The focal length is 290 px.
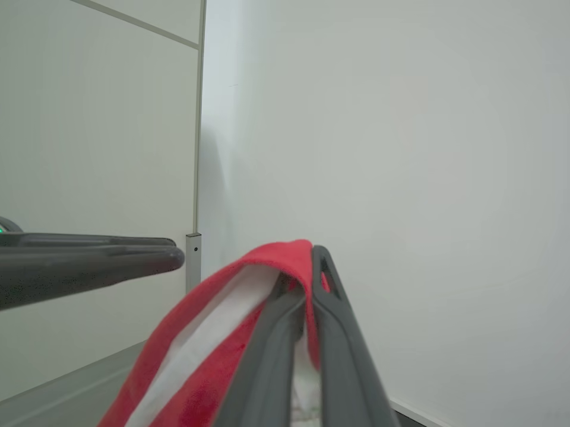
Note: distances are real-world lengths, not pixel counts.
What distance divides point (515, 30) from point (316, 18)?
0.455 m

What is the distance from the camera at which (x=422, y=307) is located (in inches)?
25.47

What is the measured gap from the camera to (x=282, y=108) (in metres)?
0.867

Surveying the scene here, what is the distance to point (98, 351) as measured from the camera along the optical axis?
28.57 inches

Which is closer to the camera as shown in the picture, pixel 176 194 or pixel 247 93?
pixel 176 194

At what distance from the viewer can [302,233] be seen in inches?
33.73

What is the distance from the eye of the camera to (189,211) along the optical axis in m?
0.872

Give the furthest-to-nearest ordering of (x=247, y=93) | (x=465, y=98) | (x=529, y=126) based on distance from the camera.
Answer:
(x=247, y=93) → (x=465, y=98) → (x=529, y=126)

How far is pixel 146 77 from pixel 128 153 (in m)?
0.188

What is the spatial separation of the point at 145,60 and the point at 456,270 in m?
0.860

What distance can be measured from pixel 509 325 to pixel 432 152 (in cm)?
39.3

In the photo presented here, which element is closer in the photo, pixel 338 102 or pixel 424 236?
pixel 424 236

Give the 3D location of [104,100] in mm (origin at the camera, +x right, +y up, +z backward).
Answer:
(-390, 245, -681)

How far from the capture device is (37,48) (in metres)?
0.584

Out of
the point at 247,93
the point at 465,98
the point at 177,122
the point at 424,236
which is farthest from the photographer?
the point at 247,93

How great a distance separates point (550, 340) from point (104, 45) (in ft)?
3.578

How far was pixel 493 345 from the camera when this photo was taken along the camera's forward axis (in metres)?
0.550

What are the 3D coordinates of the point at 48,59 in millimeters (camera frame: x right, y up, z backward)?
(-451, 296, -601)

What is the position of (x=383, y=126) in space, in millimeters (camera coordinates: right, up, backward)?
(228, 202, -673)

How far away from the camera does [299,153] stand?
842 millimetres

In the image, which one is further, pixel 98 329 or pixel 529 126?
pixel 98 329

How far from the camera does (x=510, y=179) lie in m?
0.514

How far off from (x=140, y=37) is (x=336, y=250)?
697 millimetres
